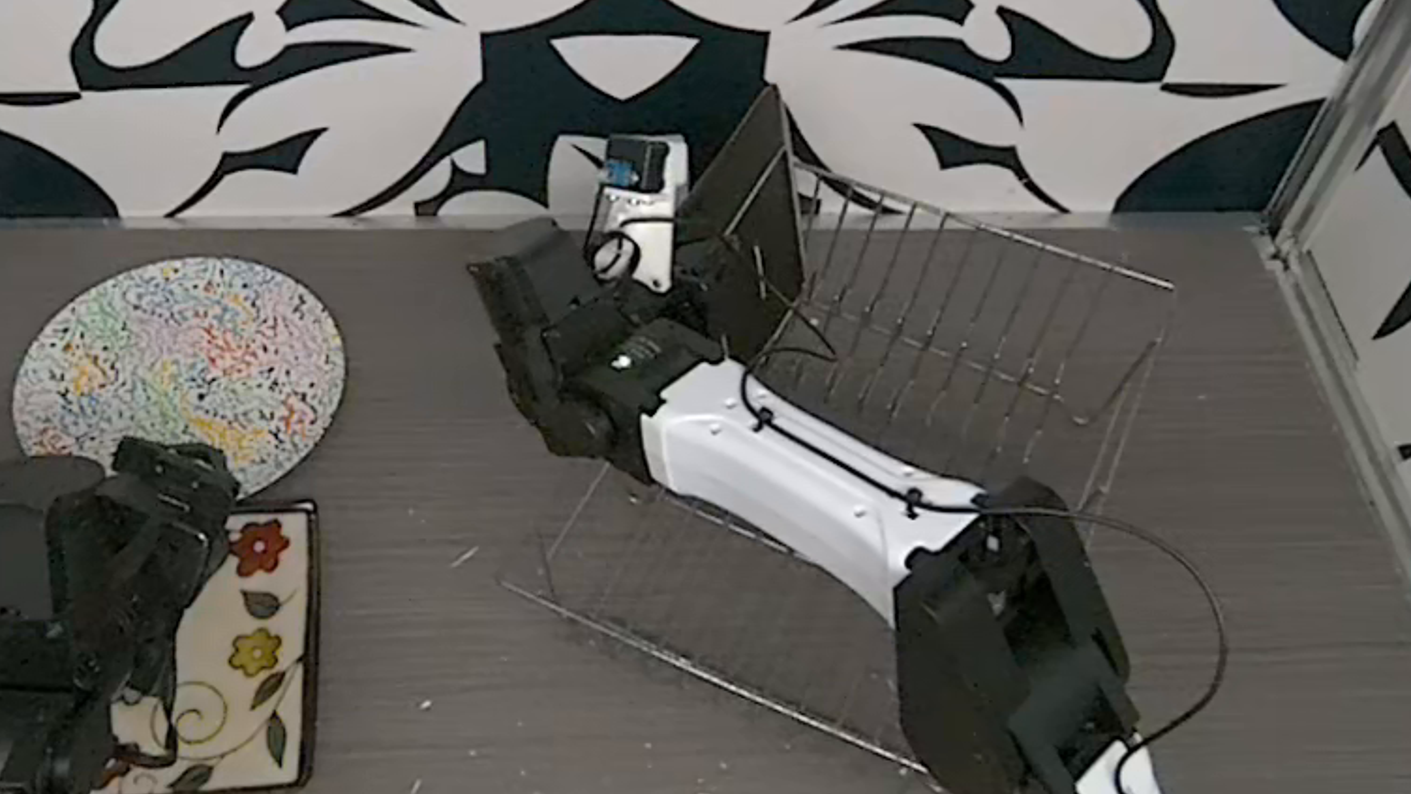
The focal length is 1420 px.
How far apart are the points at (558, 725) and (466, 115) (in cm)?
52.3
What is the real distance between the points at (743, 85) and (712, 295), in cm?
34.8
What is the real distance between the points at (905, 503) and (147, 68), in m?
0.782
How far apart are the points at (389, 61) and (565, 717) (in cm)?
54.3
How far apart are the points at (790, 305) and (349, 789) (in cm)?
48.5
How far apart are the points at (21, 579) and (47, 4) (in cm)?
66.3
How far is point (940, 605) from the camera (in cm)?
60.5
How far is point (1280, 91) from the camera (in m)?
1.189
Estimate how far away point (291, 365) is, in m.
1.138
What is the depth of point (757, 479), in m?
0.697
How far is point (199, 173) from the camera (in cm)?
125.0
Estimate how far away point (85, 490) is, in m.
0.625
